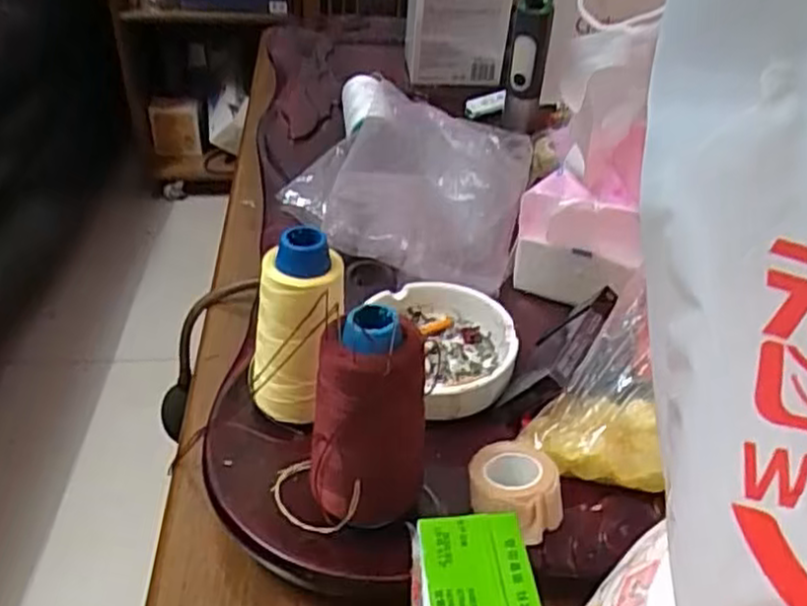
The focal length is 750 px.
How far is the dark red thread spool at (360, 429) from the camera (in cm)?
34.6
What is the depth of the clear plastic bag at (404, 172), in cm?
59.2
